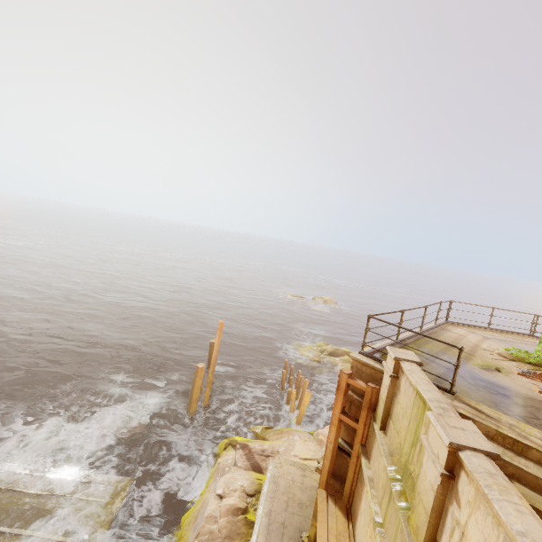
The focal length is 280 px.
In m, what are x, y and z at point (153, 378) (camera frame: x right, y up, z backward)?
(-8.36, -7.73, -20.50)

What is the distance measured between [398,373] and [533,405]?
10.0ft

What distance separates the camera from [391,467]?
473cm

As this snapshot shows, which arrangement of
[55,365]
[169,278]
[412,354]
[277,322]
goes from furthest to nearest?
1. [169,278]
2. [277,322]
3. [55,365]
4. [412,354]

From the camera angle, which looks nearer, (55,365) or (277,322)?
(55,365)

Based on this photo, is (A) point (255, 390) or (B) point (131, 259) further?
(B) point (131, 259)

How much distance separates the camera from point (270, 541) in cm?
729

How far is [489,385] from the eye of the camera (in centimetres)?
647

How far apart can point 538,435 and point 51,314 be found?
1407 inches

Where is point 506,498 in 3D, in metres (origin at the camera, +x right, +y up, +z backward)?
(2.06, -1.99, -2.48)

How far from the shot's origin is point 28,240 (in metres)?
71.3

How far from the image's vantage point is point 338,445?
7.06m

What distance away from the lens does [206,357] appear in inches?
980

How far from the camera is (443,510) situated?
3.22 meters

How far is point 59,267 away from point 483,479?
60044mm

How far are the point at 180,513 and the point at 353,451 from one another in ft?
29.1

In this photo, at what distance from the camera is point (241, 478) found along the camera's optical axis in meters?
10.9

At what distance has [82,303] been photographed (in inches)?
1308

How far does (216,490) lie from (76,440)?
7650 mm

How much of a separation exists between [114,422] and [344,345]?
82.9ft

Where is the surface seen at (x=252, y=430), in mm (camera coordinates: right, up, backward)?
(-984, -8576, -15302)

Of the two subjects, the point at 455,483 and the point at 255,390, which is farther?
the point at 255,390

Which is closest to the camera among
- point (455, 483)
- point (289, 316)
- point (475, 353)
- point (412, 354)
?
point (455, 483)
